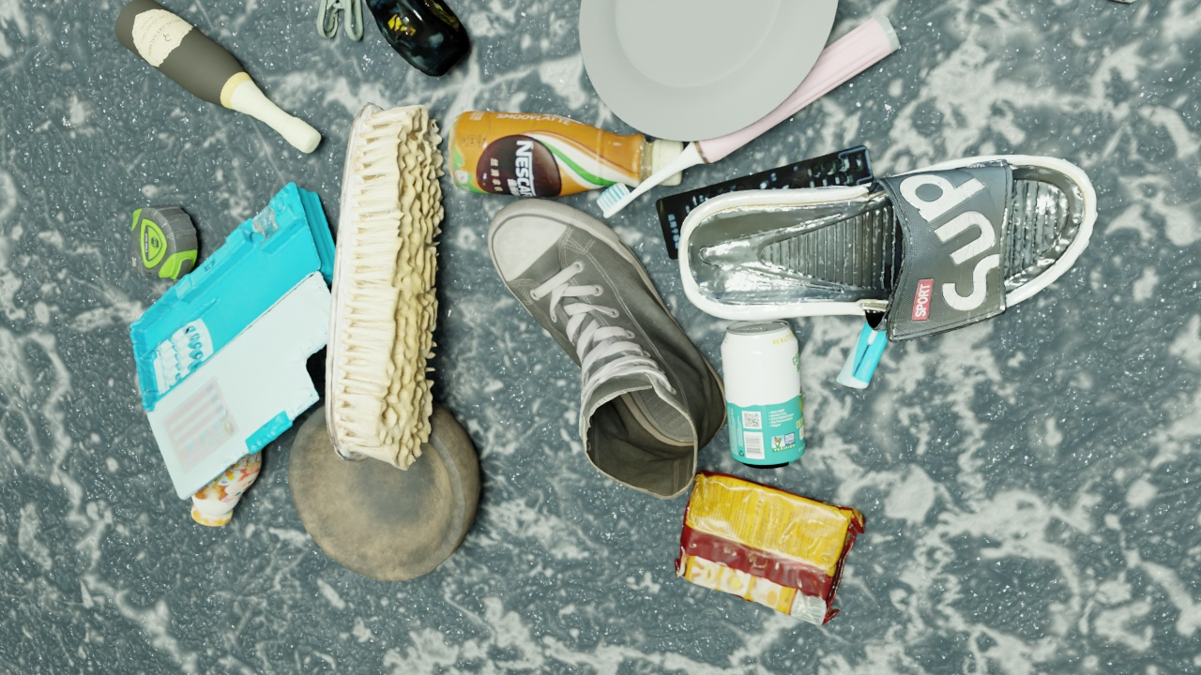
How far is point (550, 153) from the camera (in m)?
0.59
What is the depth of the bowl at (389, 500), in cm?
72.3
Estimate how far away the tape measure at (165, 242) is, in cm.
75.4
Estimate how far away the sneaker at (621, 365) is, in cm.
61.1
